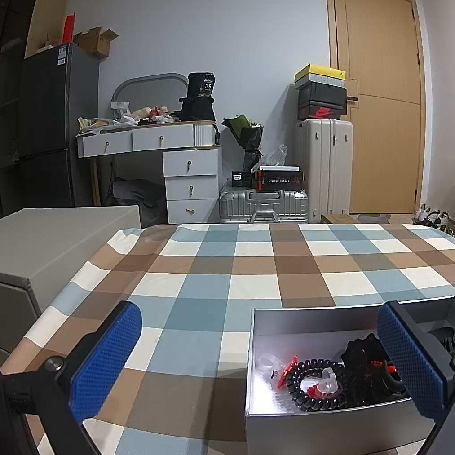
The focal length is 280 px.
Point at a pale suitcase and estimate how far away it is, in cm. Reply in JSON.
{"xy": [324, 143], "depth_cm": 156.2}
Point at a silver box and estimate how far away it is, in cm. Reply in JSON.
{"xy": [281, 435], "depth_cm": 11.4}
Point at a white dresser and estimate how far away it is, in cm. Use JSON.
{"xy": [192, 165], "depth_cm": 160.5}
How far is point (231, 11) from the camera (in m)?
1.68
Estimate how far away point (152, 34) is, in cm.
169.1
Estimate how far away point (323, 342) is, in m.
0.21
